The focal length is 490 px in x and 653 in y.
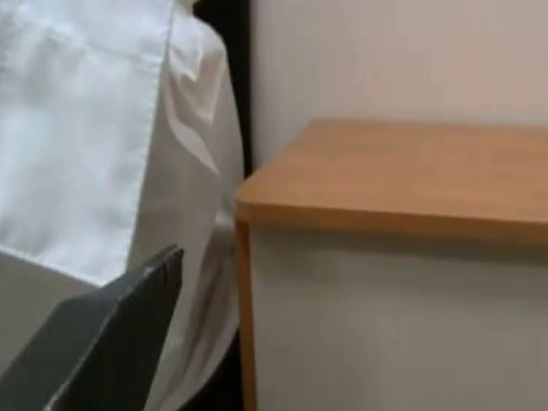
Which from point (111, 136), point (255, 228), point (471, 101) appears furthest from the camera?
point (471, 101)

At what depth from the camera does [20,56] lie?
0.428ft

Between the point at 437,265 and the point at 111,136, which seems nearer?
the point at 111,136

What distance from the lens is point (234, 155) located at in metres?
0.590

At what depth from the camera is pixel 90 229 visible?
0.126 m

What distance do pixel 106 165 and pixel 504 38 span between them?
0.595 m

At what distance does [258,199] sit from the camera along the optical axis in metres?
0.376

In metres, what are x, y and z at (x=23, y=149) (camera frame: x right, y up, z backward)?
(-0.062, 0.010, -0.129)

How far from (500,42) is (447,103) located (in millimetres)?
87

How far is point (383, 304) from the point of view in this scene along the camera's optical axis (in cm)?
36.6

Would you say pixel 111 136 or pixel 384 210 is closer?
pixel 111 136

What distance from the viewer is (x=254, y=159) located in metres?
0.725

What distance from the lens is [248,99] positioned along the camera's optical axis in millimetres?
699

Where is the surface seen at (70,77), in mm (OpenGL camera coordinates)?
(-50, 24, -129)

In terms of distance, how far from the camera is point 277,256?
382 millimetres

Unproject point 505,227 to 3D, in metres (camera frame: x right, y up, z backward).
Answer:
(0.160, -0.011, -0.315)

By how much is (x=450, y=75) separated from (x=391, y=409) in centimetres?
37.5

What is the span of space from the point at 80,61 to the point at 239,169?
1.595 feet

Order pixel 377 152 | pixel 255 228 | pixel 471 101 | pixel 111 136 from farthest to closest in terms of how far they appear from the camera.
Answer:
pixel 471 101
pixel 377 152
pixel 255 228
pixel 111 136

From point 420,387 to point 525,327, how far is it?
0.089 meters

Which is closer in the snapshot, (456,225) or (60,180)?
(60,180)

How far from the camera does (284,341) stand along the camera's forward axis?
1.306 ft

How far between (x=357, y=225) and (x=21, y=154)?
250 mm
